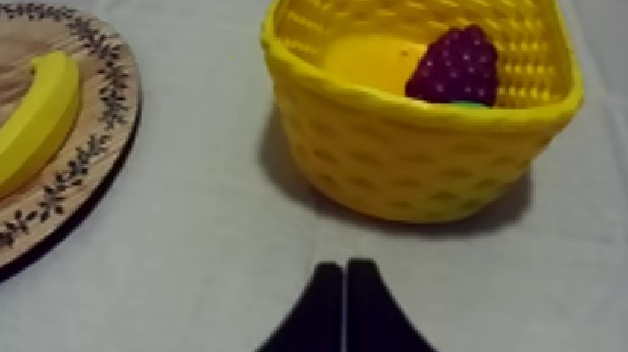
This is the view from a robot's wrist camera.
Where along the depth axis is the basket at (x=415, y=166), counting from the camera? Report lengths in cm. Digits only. 28.3
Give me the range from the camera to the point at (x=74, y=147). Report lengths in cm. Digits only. 34.9
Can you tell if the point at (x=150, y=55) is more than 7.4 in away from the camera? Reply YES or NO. YES
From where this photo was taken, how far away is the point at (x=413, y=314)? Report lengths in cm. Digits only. 29.7
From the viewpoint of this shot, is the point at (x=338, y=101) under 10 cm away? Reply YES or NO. NO
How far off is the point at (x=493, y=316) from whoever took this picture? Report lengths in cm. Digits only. 29.8
